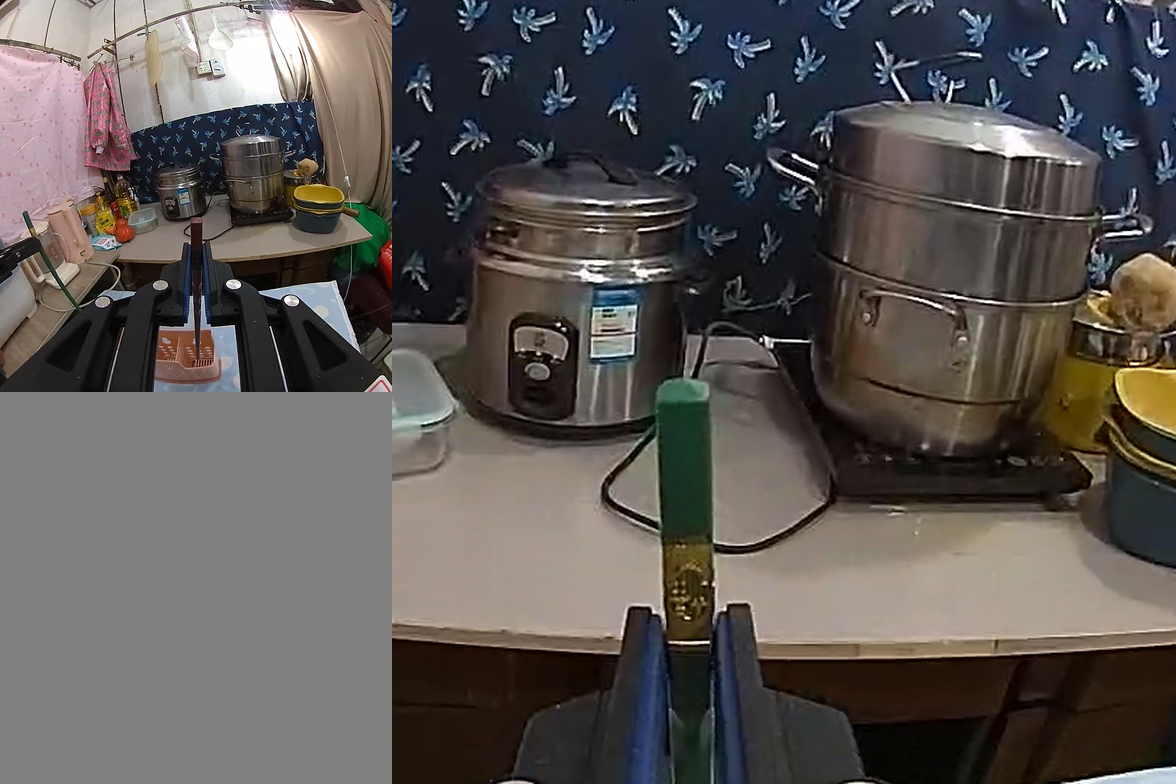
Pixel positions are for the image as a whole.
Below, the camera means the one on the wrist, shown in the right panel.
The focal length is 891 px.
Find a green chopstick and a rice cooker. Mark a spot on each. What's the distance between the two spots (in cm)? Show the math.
Green chopstick: pixel (688, 504), depth ≈ 11.5 cm
Rice cooker: pixel (580, 316), depth ≈ 85.8 cm
Difference across the image ≈ 14.0 cm
Depth difference = 85.8 − 11.5 = 74.3 cm
Total distance = √(difference across the image² + depth difference²) = √(14.0² + 74.3²) = 75.6 cm
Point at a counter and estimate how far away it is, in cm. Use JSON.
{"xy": [904, 577], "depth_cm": 73.9}
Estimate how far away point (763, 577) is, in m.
0.726
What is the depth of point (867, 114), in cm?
80.5
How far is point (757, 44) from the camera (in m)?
1.027
